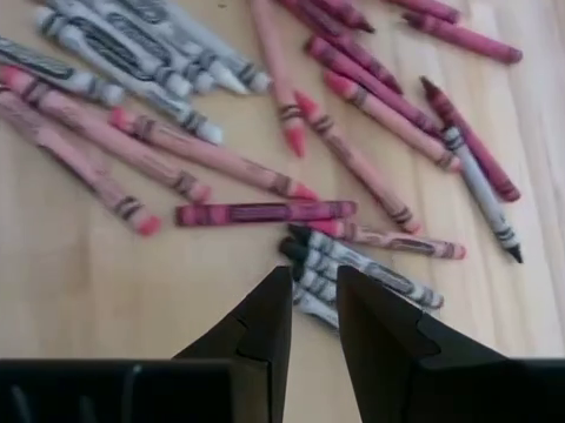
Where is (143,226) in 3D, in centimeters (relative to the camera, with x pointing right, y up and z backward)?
(-5.2, -0.5, -14.2)

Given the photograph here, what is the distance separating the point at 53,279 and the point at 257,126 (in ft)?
0.329

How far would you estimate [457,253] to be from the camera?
7.94 inches

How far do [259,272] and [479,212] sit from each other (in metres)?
0.137

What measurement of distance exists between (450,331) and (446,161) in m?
0.160

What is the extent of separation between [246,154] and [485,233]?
14.5cm

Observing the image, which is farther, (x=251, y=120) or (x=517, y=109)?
(x=517, y=109)

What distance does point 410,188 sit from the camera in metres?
0.201

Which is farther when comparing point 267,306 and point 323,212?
point 323,212

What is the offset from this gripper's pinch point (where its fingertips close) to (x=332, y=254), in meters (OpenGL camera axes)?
(0.011, 0.000, -0.060)

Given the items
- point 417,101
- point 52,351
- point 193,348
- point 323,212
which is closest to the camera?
point 193,348

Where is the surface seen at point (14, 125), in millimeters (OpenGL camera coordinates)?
(-95, 31, -135)

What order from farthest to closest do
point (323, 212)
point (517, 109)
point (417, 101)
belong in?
1. point (517, 109)
2. point (417, 101)
3. point (323, 212)

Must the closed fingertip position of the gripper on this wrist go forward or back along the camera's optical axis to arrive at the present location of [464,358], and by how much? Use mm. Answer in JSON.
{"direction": "back", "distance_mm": 51}

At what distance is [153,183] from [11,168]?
4.8 centimetres

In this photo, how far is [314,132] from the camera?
18.3cm

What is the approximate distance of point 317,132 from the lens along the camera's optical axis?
0.601 feet

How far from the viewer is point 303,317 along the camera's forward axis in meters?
0.166

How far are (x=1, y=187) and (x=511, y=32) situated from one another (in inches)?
11.91

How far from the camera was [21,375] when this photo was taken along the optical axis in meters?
0.034

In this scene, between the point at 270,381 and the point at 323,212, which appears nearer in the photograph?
the point at 270,381

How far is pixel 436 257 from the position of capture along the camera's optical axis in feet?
0.655

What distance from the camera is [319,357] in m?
0.166

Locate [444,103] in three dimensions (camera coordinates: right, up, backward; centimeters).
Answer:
(9.1, 6.0, -21.3)

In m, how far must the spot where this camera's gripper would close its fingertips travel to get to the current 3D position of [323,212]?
0.065

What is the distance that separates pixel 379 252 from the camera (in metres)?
0.187

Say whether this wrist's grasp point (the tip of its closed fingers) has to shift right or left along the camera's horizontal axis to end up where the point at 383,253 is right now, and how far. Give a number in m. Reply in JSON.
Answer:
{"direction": "right", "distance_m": 0.039}
